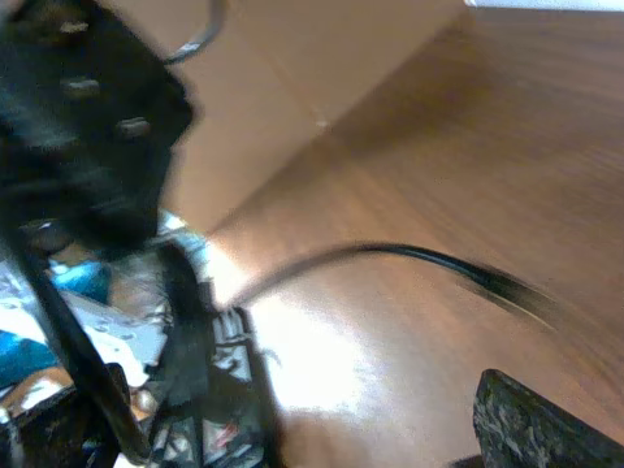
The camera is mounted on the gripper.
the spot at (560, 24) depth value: 70 cm
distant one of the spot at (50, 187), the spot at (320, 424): the spot at (320, 424)
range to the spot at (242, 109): 93 cm
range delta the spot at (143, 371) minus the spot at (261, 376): -15 cm
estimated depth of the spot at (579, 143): 52 cm
